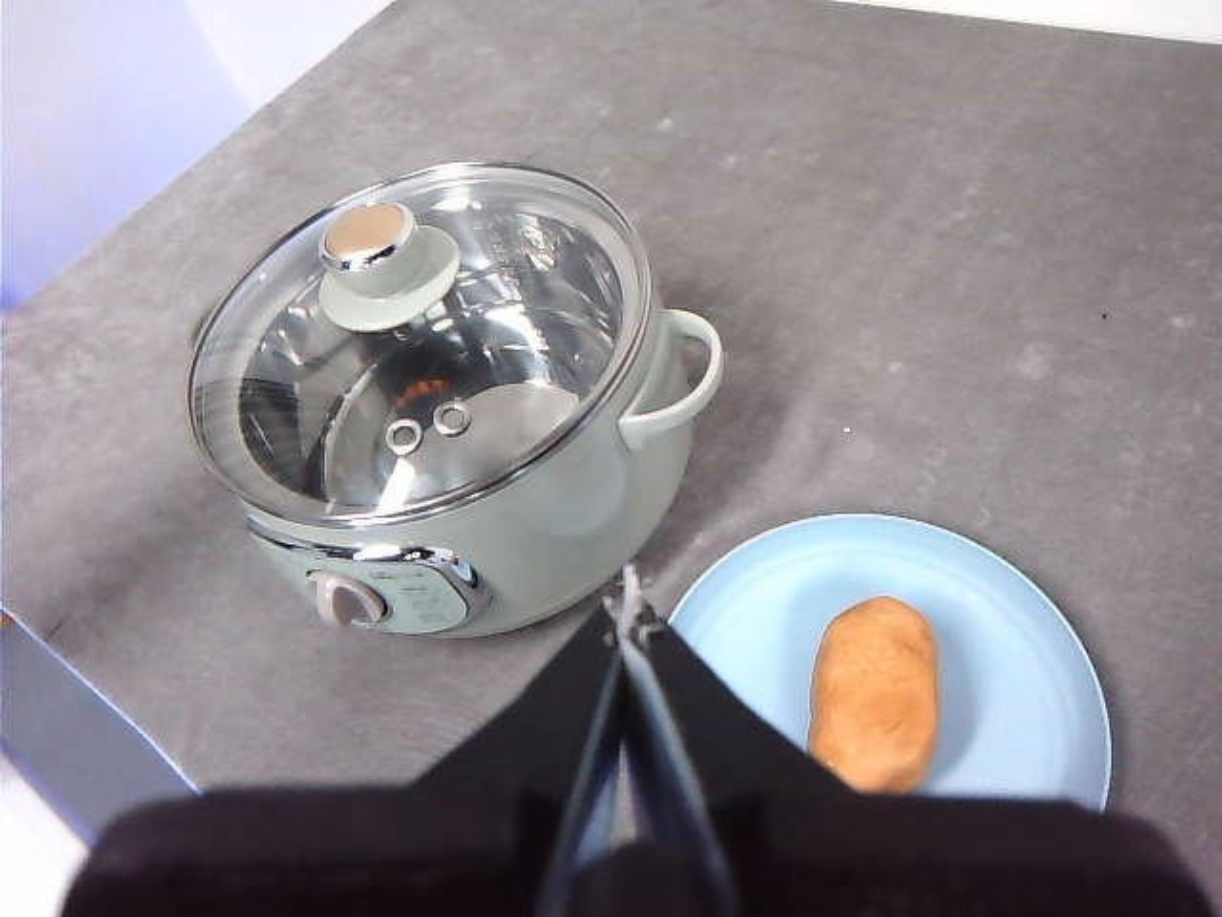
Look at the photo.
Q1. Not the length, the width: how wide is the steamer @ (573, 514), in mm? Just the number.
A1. 229

